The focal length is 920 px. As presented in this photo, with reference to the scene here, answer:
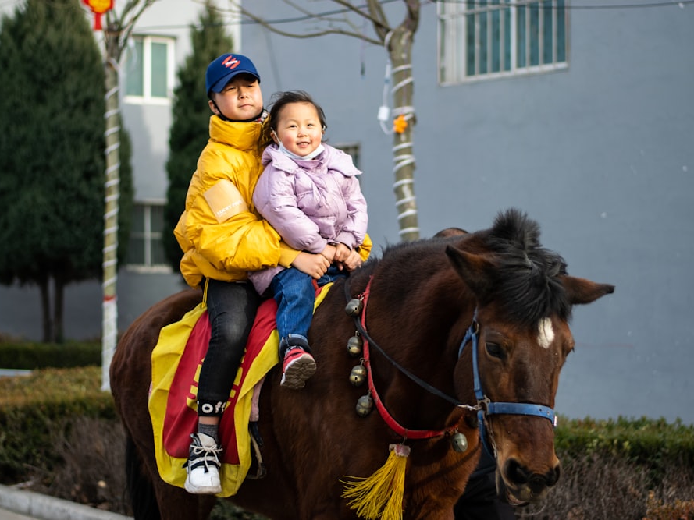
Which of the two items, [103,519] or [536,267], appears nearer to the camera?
[536,267]

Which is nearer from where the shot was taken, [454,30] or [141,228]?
[454,30]

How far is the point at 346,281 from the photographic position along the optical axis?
3.98 metres

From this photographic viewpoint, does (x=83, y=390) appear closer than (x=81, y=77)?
Yes

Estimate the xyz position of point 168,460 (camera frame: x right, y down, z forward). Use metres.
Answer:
(-0.86, 0.96, 4.44)

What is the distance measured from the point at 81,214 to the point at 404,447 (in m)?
17.9

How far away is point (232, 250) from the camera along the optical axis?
156 inches

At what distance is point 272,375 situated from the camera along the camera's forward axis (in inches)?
156

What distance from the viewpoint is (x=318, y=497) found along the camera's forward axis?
359 cm

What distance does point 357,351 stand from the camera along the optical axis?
11.9 ft

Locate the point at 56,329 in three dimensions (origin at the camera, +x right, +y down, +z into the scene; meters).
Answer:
(-6.38, 1.53, 20.34)

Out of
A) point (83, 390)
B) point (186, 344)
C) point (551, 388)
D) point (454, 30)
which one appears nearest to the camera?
point (551, 388)

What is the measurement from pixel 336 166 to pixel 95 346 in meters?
16.3

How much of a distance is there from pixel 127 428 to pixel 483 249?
2.74 metres

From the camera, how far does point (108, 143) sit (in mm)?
12788

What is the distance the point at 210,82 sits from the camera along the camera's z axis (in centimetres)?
442

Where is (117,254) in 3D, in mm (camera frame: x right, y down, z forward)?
(-5027, -120, 20238)

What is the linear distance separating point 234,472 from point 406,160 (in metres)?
4.17

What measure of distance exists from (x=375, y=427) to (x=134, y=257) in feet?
62.6

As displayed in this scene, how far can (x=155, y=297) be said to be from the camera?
71.7ft

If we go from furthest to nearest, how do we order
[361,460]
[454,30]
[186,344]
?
[454,30] > [186,344] > [361,460]

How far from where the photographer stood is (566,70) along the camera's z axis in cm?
1130

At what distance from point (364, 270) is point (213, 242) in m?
0.67
